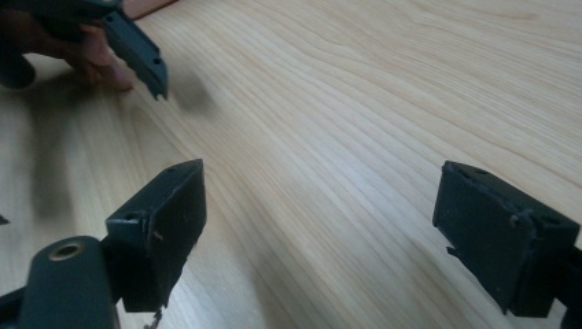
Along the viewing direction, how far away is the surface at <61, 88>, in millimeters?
Around 213 mm.

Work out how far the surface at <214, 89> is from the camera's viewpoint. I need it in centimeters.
Around 18.4 cm.

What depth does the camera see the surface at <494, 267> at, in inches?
Around 2.8 in.

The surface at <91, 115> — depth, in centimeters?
Around 18.8 cm.

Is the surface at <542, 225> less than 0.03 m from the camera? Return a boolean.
False

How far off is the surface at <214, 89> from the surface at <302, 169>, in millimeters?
Around 84 mm.

